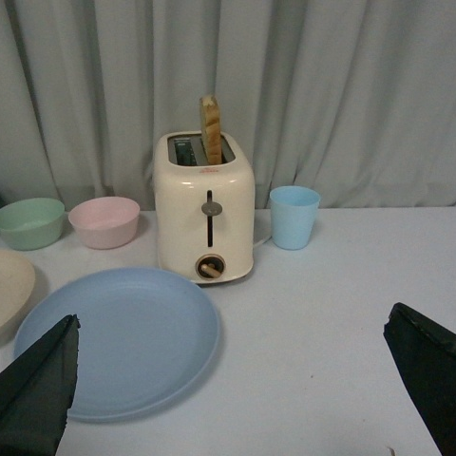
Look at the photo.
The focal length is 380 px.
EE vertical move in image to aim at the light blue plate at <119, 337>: down
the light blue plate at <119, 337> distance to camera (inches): 17.4
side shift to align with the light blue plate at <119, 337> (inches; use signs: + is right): -3.4
